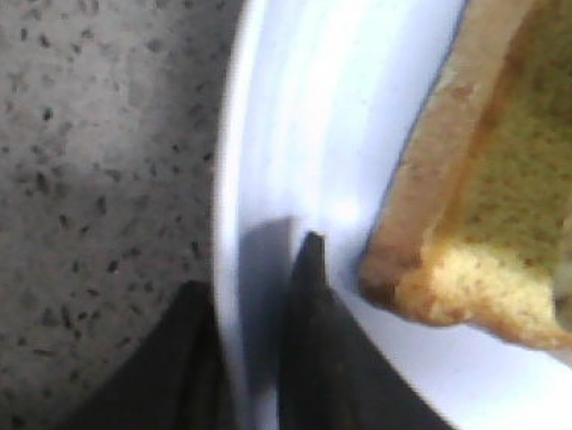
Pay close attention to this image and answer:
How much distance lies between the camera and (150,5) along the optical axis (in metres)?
0.127

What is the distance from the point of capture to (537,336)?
0.139m

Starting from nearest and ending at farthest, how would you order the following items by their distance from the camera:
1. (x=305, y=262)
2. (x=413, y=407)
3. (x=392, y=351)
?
1. (x=413, y=407)
2. (x=305, y=262)
3. (x=392, y=351)

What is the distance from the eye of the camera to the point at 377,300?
0.446 ft

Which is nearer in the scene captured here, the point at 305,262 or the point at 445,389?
the point at 305,262

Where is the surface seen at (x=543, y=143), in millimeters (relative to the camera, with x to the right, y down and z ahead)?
(45, -13, 133)

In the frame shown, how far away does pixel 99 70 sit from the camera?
4.89 inches

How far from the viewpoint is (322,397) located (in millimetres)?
90

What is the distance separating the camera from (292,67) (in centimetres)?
12.6

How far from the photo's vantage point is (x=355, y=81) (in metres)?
0.136

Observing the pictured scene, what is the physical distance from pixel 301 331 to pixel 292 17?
2.01 inches

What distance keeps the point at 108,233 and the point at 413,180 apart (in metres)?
0.055

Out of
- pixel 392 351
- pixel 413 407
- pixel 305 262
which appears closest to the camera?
pixel 413 407

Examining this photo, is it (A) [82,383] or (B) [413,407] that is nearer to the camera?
(B) [413,407]

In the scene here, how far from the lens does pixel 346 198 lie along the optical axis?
0.452 ft

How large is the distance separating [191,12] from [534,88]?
0.062 metres

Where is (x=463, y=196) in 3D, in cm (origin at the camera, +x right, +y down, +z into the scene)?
(3.0, -0.3, 12.9)

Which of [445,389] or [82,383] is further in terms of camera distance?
[445,389]

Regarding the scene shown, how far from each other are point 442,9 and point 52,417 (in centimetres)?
10.2

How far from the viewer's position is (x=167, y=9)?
0.128 meters

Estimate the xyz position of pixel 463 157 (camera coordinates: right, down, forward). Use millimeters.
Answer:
(30, -10, 128)

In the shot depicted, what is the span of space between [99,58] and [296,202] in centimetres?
4.2

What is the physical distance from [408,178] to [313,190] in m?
0.018
